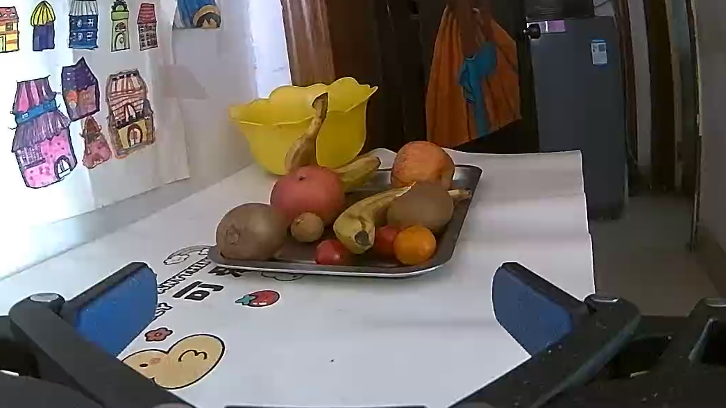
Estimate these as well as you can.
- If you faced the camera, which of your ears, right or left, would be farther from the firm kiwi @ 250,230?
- left
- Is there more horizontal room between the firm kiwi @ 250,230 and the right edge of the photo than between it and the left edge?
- yes
